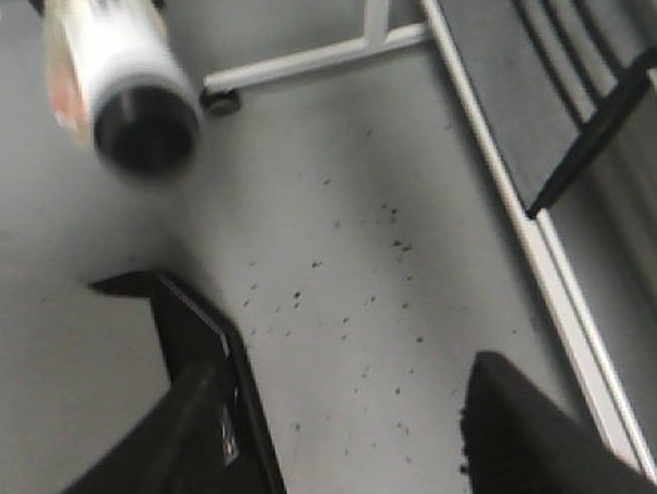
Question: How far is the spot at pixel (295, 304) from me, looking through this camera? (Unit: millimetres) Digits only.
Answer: 1106

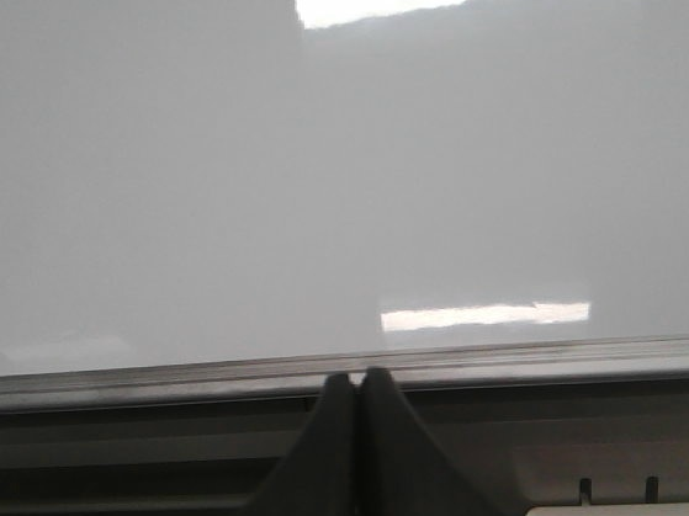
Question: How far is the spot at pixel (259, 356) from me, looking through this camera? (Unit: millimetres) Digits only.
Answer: 336

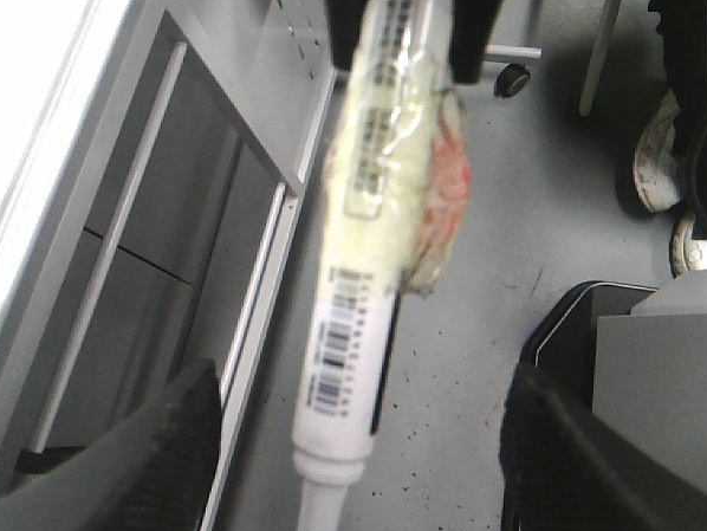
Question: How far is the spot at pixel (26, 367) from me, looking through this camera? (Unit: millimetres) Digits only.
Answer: 318

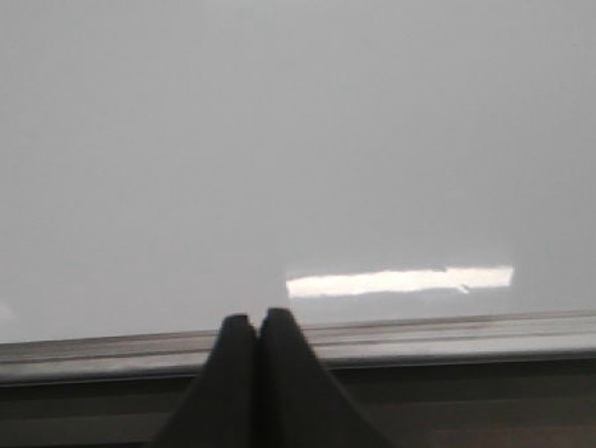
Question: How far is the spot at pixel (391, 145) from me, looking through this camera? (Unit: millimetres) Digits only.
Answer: 326

